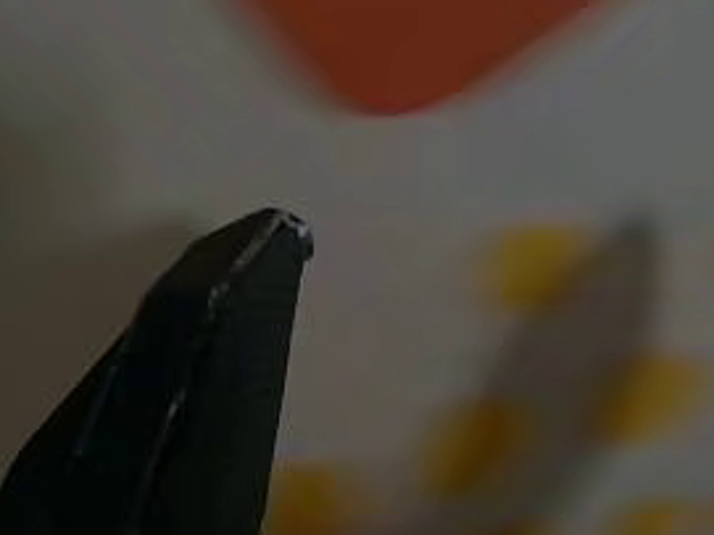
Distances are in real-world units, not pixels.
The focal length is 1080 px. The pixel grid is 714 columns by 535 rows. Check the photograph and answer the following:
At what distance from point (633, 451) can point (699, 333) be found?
2.1 centimetres

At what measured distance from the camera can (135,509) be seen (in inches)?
2.97

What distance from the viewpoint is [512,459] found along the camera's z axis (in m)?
0.165

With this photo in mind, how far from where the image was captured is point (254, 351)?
10.0cm

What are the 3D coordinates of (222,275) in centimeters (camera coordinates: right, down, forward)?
(-1.1, 0.0, 9.5)

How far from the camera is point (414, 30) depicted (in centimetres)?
15.5

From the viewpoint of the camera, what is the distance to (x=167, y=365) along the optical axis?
8.5 cm

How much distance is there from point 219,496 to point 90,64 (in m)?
0.092

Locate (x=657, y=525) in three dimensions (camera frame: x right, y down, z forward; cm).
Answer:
(4.8, 4.1, 17.2)

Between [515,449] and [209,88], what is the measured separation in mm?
70

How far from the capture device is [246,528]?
0.323ft

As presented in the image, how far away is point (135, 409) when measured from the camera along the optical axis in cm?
8.2

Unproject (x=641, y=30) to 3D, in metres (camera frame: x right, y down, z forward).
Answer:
(0.042, -0.035, 0.154)

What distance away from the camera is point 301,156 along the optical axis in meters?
0.158

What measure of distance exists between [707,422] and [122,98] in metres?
0.101

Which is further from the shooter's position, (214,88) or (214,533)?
(214,88)

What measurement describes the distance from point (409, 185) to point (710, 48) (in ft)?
0.163

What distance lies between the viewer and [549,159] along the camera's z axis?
0.154 meters

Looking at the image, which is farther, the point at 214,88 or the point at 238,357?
the point at 214,88

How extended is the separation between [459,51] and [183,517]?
0.299 ft

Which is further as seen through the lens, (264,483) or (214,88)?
(214,88)
